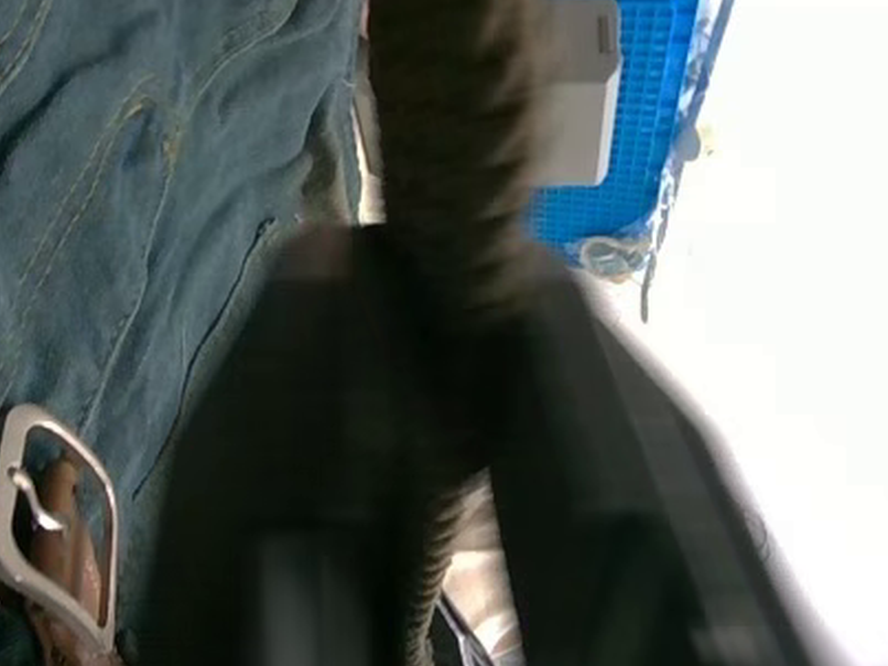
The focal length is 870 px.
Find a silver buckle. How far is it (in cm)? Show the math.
Location: (7, 475)
Edge pixels: (49, 415), (49, 611)
Span in the image = 611 - 415 = 196 px
Actual span ≈ 3.8 cm
Depth = focal length × actual span / span in the image = 870 × 3.8 / 196 = 16.9 cm
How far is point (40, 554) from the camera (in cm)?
17.2
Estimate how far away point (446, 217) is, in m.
0.072
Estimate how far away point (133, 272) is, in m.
0.217
